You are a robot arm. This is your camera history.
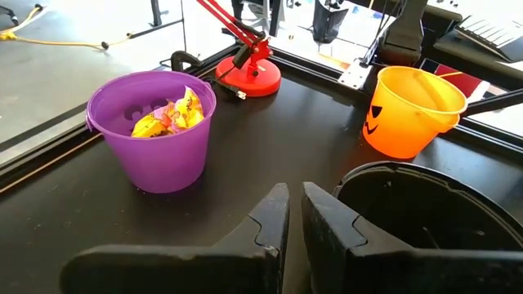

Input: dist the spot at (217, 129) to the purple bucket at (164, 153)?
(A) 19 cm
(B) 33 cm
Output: (A)
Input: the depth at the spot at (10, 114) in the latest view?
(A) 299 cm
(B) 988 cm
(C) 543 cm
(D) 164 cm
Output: (D)
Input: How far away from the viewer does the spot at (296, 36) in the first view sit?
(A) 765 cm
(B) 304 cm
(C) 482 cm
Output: (B)
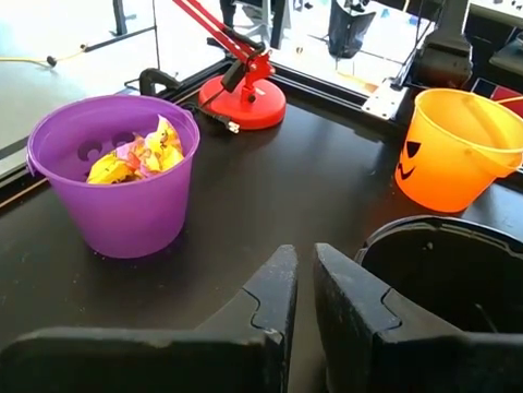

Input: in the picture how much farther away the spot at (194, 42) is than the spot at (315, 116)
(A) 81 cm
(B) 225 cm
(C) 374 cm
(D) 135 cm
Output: (B)
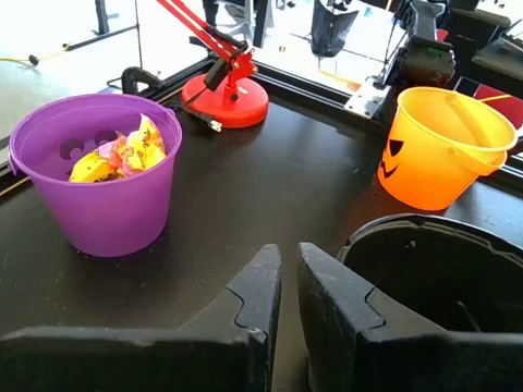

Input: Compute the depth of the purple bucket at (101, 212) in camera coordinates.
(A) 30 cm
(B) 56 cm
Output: (A)
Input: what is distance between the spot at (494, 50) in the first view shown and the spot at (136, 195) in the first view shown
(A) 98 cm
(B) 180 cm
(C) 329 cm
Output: (A)
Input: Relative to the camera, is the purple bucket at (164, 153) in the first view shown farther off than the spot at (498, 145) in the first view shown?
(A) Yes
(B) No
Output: (B)
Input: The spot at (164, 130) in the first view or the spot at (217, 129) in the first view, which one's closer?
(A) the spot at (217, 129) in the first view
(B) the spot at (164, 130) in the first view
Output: (B)
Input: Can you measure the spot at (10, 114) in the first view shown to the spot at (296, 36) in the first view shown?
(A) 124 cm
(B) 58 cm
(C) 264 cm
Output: (C)
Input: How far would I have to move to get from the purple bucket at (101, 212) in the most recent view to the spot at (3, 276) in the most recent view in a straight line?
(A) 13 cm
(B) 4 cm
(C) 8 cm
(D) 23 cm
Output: (A)
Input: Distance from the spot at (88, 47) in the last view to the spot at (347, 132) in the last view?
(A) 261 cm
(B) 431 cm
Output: (A)
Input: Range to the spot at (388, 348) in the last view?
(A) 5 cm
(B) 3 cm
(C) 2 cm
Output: (A)
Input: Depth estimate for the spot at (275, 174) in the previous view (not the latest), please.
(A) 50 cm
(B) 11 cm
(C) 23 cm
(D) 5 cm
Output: (A)
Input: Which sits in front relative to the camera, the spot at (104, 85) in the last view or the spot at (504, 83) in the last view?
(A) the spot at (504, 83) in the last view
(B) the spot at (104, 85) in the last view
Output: (A)
